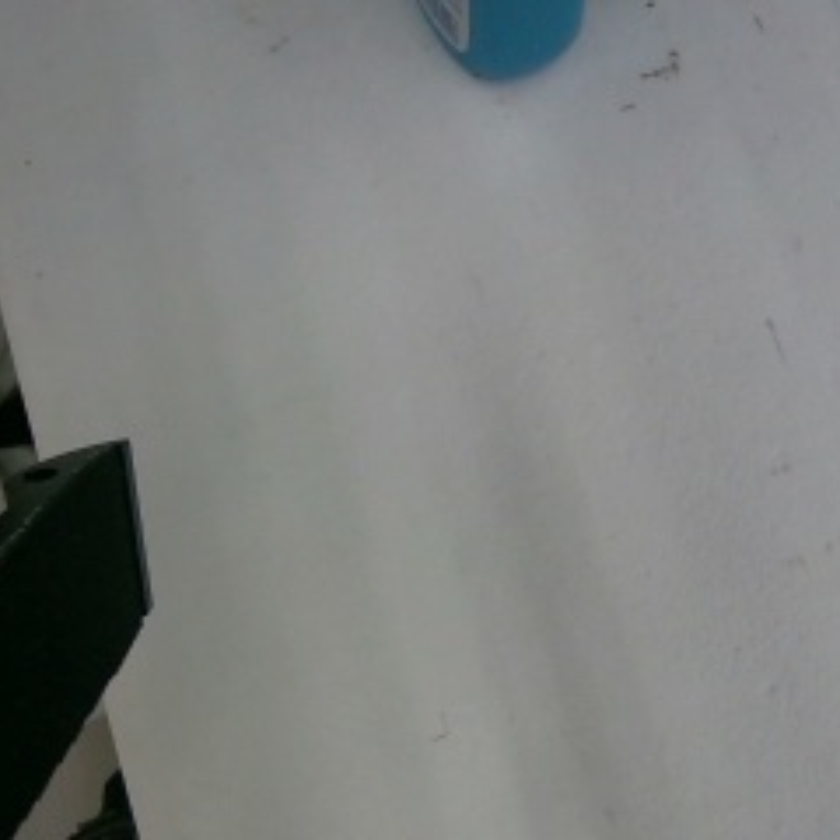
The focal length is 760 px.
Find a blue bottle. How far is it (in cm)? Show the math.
Pixel: (505, 36)
Endpoints: (442, 40), (572, 40)
Apparent size = 572 - 442 = 130 px
Physical size ~ 4.2 cm
Distance = focal length * physical size / apparent size = 760 * 4.2 / 130 = 24.6 cm
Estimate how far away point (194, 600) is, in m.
0.244
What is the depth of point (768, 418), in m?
0.233
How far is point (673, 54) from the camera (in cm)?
25.0
